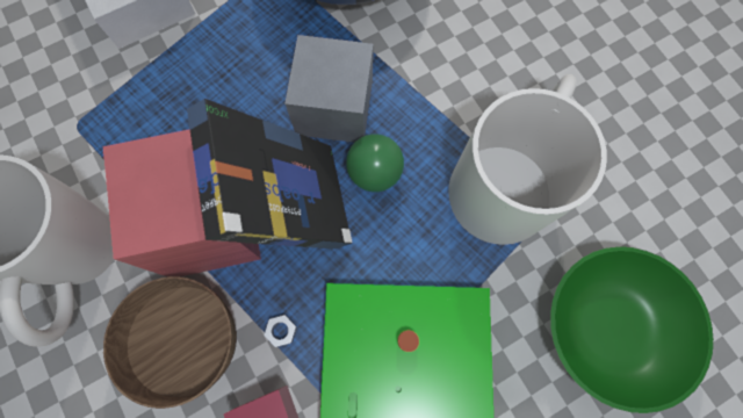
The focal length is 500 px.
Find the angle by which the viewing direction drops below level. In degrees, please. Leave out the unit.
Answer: 75
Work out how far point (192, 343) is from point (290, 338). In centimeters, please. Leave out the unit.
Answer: 6.9
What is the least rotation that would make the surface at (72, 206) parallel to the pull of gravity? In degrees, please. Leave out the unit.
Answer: 2
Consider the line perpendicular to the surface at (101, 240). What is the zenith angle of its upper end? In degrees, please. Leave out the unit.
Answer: 85
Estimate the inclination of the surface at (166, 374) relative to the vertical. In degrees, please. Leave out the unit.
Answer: 90
